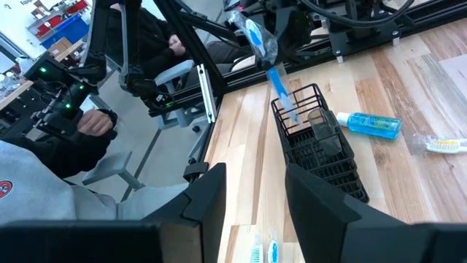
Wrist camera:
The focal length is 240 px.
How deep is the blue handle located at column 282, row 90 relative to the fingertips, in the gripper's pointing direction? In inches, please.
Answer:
The blue handle located at column 282, row 90 is 8.8 inches ahead.
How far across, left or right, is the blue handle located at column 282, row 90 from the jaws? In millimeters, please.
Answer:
Roughly 55 millimeters to the right.
